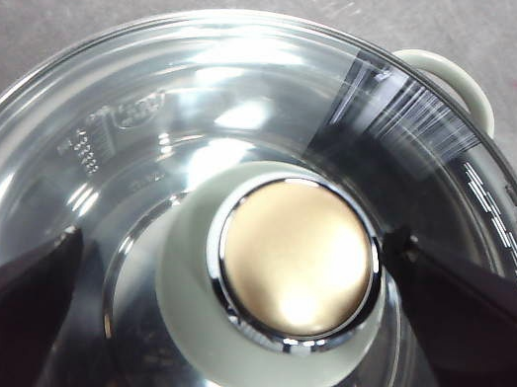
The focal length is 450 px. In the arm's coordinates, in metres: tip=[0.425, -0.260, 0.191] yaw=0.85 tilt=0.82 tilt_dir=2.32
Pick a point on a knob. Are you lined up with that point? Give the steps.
Knob: pixel (295, 260)
Spot straight below the gripper: (235, 241)
Gap right in the image ≈ 0.014 m
Gap up in the image ≈ -0.009 m
Image right, in the arm's axes = (cos(yaw), sin(yaw)) = (cos(0.85), sin(0.85)) = (0.660, 0.751)
Image up, in the arm's axes = (-sin(yaw), cos(yaw)) = (-0.751, 0.660)
Move = gap right * image right + gap up * image up = 0.014 * (0.660, 0.751) + (-0.009) * (-0.751, 0.660) = (0.016, 0.005) m
New position = tip + move = (0.425, -0.260) + (0.016, 0.005) = (0.441, -0.255) m
Distance to move = sqrt(0.016^2 + 0.005^2) = 0.017 m
Lined up (within 0.02 m)? 0.017 < 0.02, so yes
